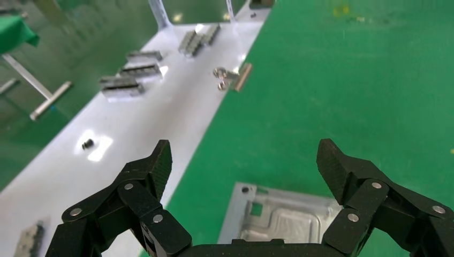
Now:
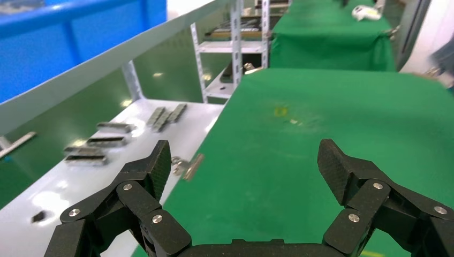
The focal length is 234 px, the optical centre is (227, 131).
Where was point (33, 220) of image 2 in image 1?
[83, 147]
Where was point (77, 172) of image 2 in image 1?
[115, 102]
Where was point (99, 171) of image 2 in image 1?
[137, 99]
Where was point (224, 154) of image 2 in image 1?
[276, 62]
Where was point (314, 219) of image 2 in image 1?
[406, 119]
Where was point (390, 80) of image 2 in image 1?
out of view
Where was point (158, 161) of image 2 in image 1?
on the gripper
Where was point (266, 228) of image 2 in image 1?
[343, 132]
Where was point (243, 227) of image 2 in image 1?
[313, 133]
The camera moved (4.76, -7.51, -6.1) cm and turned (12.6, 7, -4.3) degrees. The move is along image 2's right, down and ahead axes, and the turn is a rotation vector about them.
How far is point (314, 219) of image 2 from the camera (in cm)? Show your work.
Same point in image 1: (406, 119)
Lens distortion: small
Corrected for the turn = (406, 119) rotated by (-12.6, -7, 4.3) degrees = (366, 181)
Parallax in x = 366 - 314 = 52 px
Pixels from centre = 366 - 227 = 139 px
Depth = (focal length * move right - pixels from centre * move ahead) / parallax = (234 * 4.76 - 139 * (-6.1)) / 52 = (1113.84 - (-847.9)) / 52 = 1961.74 / 52 = 37.7 cm
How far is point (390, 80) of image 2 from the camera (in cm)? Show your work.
Same point in image 1: out of view, so can't triangulate
Depth ~ 70.3 cm
